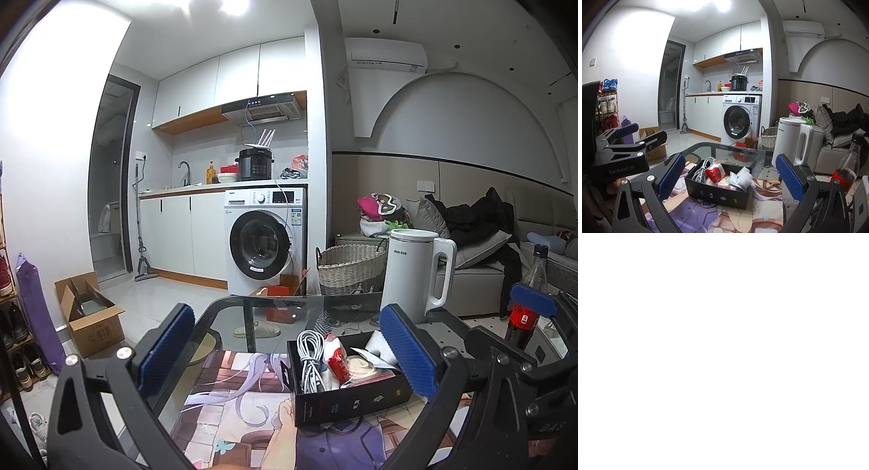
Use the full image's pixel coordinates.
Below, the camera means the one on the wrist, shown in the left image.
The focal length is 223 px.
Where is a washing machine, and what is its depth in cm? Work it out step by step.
Position in the image: (266, 238)
Opposite edges: (226, 242), (305, 240)
Apparent size = √((305 − 226)² + (242 − 240)²) = 79 px
Physical size ≈ 58.0 cm
Depth = focal length × physical size ÷ apparent size = 223 × 58.0 ÷ 79 = 163.7 cm
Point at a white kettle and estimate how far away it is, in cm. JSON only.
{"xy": [418, 275], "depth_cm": 45.2}
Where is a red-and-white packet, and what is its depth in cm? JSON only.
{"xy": [334, 355], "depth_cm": 26.6}
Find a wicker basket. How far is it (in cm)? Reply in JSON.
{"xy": [350, 267], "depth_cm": 119.0}
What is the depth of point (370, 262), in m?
1.228
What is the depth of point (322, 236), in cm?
148.8
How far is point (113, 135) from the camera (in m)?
1.579
